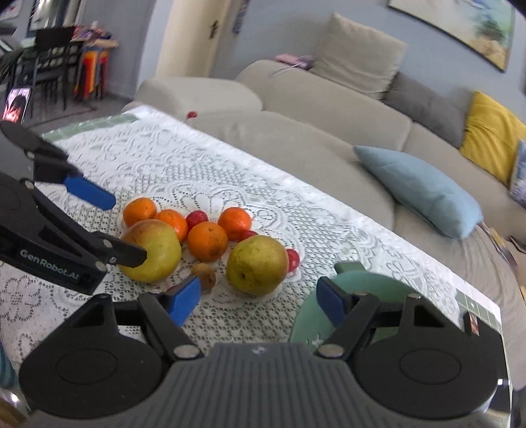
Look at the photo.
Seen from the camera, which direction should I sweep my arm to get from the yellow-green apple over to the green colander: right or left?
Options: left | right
right

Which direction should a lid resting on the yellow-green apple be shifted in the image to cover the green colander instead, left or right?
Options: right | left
right

